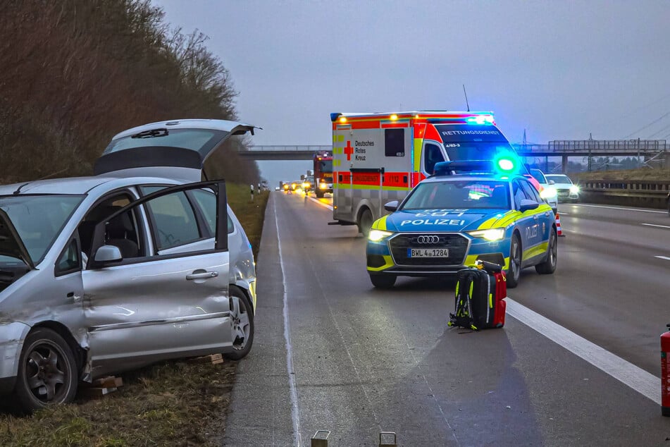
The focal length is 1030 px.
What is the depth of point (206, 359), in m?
8.336
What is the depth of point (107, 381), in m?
7.191
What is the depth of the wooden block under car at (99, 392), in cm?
711.3
